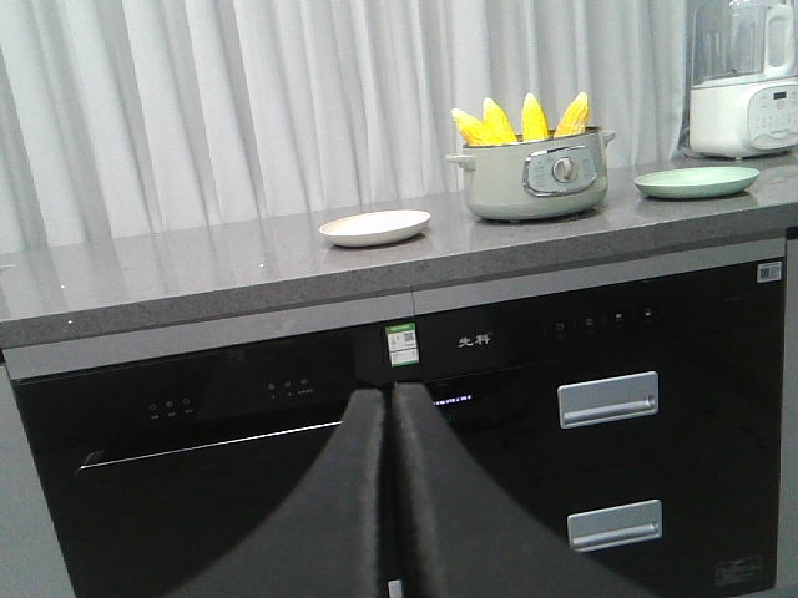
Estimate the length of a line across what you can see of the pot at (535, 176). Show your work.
Real span ≈ 23.0 cm
Edge pixels: (465, 187), (605, 167)
Span in pixels = √((605 − 465)² + (187 − 167)²) = 141 px
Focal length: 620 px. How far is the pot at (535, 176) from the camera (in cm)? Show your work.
Distance from the camera = focal length × real span ÷ span in pixels = 620 × 23.0 ÷ 141 = 101.1 cm
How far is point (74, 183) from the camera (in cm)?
148.2
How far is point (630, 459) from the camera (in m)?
1.040
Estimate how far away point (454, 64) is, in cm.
146.8
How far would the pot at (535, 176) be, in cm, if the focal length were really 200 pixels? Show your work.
Distance from the camera = focal length × real span ÷ span in pixels = 200 × 23.0 ÷ 141 = 32.6 cm
